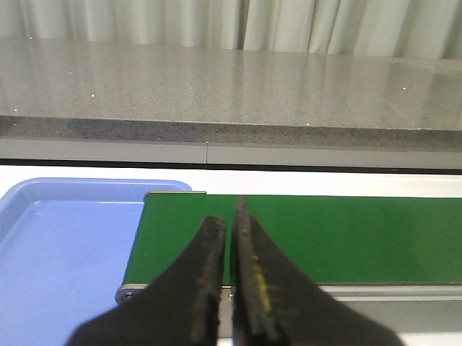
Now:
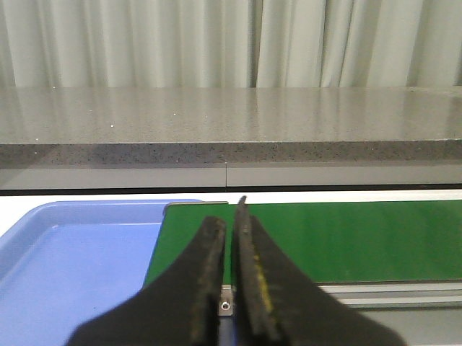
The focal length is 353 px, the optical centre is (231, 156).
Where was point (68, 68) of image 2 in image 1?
[45, 18]
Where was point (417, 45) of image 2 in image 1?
[408, 15]
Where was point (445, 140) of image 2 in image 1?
[419, 129]
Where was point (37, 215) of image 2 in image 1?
[20, 191]
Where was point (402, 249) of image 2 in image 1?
[360, 250]
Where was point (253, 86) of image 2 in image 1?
[240, 47]
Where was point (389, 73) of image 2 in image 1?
[378, 42]
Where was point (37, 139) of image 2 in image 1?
[15, 110]
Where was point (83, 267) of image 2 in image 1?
[66, 247]
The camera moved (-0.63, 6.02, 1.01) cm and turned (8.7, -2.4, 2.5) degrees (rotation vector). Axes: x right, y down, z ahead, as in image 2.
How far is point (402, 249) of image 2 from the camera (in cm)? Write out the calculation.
Same point in image 1: (360, 250)
Lens distortion: small
With the camera's turn undone = (360, 250) rotated by (-8.7, 2.4, -2.5) degrees = (390, 306)
Parallax in y = 306 - 249 = 57 px
Pixels from centre = 306 - 156 = 150 px
Depth = (focal length * move down - pixels from centre * move ahead) / parallax = (353 * 6.02 - 150 * 1.01) / 57 = (2125.06 - 151.5) / 57 = 1973.56 / 57 = 34.6 cm
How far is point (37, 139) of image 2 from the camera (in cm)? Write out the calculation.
Same point in image 1: (15, 110)
Lens distortion: small
With the camera's turn undone = (15, 110) rotated by (-8.7, 2.4, -2.5) degrees = (35, 173)
Parallax in y = 173 - 139 = 34 px
Pixels from centre = 173 - 156 = 17 px
Depth = (focal length * move down - pixels from centre * move ahead) / parallax = (353 * 6.02 - 17 * 1.01) / 34 = (2125.06 - 17.17) / 34 = 2107.89 / 34 = 62.0 cm
